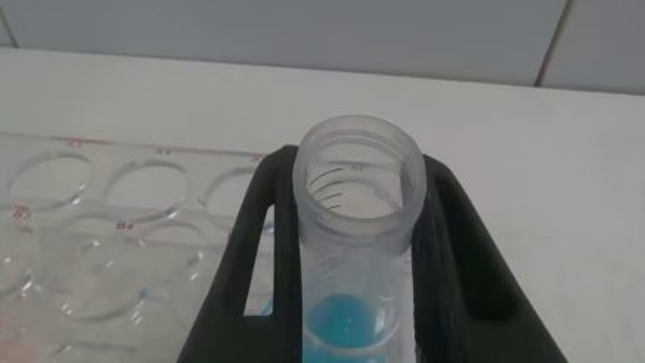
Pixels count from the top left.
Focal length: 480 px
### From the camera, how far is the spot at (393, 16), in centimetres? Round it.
33 cm

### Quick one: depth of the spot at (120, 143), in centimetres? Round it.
29 cm

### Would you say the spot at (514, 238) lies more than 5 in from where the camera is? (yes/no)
yes

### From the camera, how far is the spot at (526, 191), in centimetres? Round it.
27 cm

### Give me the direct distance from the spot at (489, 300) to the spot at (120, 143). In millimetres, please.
261 mm

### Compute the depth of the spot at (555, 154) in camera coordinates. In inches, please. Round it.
12 in

